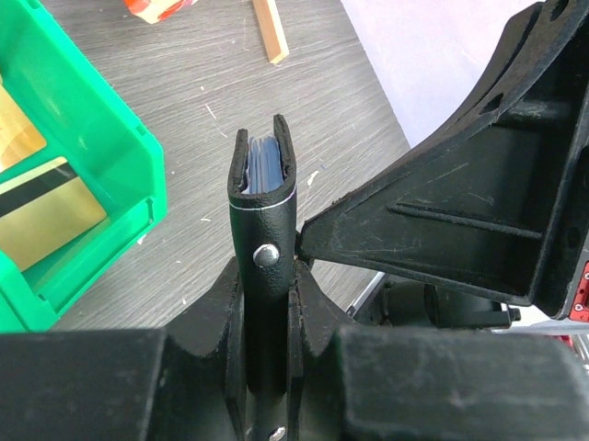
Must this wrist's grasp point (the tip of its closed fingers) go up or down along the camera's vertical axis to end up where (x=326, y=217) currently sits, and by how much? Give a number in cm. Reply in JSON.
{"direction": "up", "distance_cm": 2.0}

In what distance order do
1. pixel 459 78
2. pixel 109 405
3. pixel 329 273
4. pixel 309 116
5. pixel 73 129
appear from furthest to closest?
pixel 459 78, pixel 309 116, pixel 329 273, pixel 73 129, pixel 109 405

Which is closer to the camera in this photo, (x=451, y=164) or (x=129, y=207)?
(x=451, y=164)

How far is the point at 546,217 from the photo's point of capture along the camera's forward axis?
12.6 cm

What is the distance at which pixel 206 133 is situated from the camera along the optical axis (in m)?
0.38

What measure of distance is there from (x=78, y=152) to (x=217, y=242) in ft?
0.45

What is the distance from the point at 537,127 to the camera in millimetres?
127

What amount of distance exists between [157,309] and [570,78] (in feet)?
0.93

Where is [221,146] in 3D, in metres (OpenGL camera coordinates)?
(-0.073, 0.073, -0.391)

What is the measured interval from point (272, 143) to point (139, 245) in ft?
0.74

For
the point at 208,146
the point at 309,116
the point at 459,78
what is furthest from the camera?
the point at 459,78

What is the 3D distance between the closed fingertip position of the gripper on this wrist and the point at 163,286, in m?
0.19

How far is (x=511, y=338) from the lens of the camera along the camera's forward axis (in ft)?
0.12

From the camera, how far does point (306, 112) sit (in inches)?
19.93

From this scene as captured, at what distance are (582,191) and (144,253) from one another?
0.28 m

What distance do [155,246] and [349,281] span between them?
0.814ft

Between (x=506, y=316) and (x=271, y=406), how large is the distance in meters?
0.34

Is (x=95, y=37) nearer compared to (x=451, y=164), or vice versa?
(x=451, y=164)

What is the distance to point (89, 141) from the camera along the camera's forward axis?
26.3 cm

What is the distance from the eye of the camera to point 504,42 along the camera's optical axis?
0.16m

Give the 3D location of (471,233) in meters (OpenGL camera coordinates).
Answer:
(0.060, -0.005, -0.139)

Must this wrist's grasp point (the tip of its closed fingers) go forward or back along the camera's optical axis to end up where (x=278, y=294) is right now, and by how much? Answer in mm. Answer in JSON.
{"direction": "back", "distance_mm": 44}

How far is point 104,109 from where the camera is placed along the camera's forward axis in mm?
235

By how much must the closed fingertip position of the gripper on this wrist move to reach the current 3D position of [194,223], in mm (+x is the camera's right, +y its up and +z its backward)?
(-78, 16, -199)

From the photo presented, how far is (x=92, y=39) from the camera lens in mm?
320

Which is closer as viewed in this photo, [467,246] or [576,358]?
[576,358]

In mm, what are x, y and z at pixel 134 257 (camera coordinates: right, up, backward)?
(-124, -29, -301)
